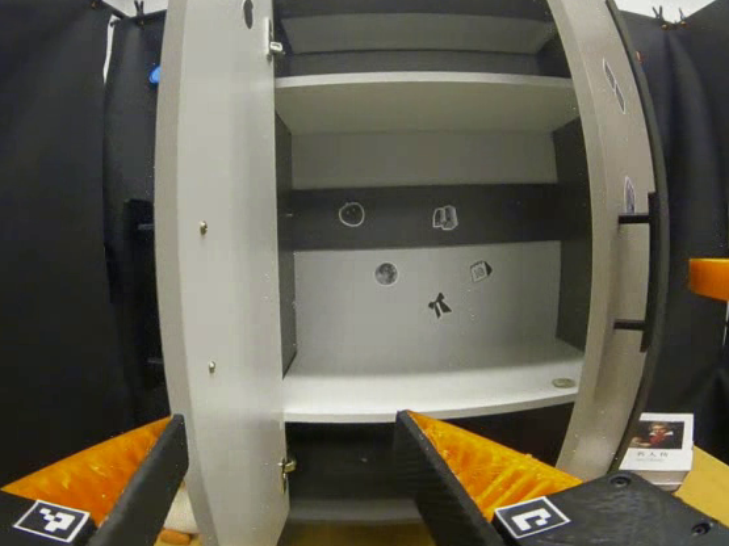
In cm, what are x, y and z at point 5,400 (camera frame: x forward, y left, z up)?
(60.8, 72.7, -34.1)

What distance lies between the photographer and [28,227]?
2.263ft

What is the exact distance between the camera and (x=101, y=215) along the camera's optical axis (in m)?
0.922

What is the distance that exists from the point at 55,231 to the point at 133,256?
9.46 inches

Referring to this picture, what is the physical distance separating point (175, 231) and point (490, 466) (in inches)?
7.34

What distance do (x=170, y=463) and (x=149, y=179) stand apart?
3.429 feet

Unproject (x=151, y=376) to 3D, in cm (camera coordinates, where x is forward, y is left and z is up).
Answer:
(102.9, 57.4, -34.2)

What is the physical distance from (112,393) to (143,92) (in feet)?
3.139

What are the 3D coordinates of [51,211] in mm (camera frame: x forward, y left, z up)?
(755, 707, 145)

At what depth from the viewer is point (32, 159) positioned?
681 millimetres

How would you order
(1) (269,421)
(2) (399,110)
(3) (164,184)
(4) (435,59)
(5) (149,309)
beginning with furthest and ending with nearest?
1. (5) (149,309)
2. (4) (435,59)
3. (2) (399,110)
4. (1) (269,421)
5. (3) (164,184)

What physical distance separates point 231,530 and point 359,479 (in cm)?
36.5

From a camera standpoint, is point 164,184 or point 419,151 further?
point 419,151

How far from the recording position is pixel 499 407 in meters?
0.471

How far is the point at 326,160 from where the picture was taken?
68.2cm

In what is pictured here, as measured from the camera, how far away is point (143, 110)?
94.7 cm

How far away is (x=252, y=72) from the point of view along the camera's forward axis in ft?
1.115

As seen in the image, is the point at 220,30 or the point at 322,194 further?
the point at 322,194

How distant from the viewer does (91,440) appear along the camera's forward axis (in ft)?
2.755

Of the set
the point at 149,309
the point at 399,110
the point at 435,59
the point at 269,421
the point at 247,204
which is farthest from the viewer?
the point at 149,309

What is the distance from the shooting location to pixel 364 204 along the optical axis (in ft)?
2.276

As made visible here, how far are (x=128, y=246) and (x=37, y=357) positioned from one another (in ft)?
1.382

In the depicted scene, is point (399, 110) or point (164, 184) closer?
point (164, 184)
